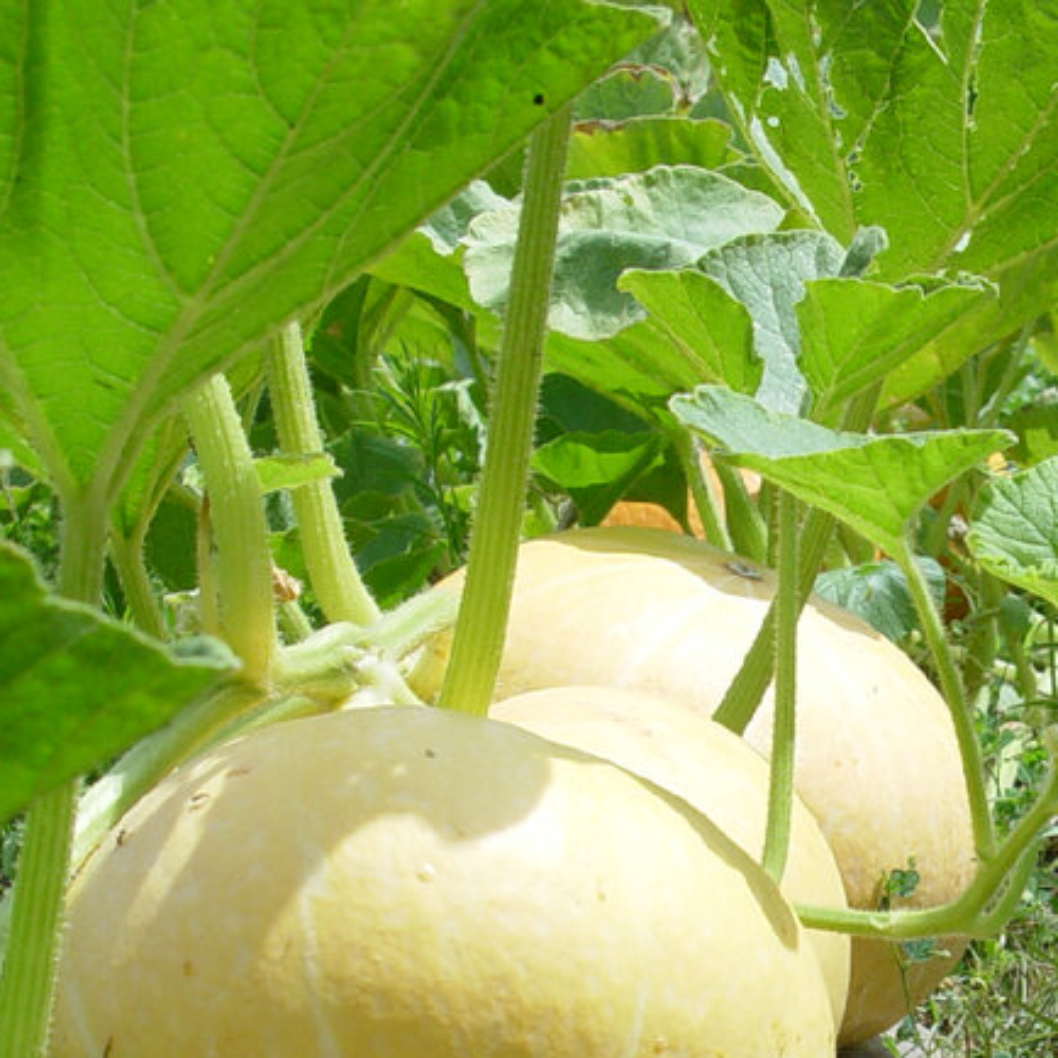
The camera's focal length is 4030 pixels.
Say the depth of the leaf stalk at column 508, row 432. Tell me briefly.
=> Roughly 1.3 m.
